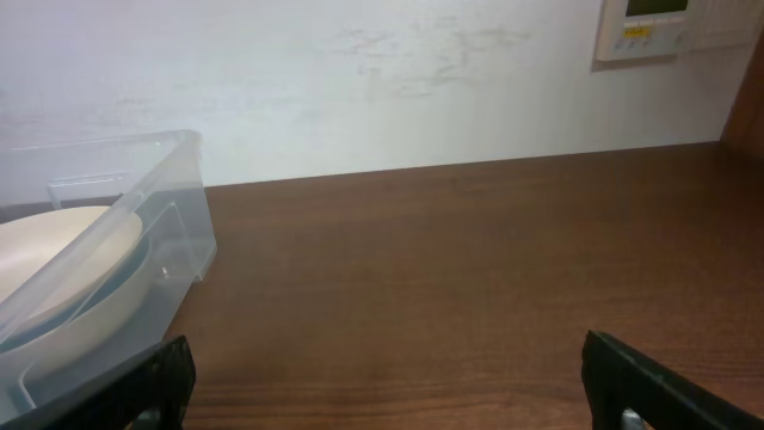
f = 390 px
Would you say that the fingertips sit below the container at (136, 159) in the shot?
Yes.
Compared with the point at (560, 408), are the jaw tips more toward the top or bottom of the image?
Top.
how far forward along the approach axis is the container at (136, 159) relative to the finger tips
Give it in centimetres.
33.9cm.
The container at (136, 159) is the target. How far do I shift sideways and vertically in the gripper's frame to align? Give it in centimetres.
27.1cm to the left, then 5.1cm down.
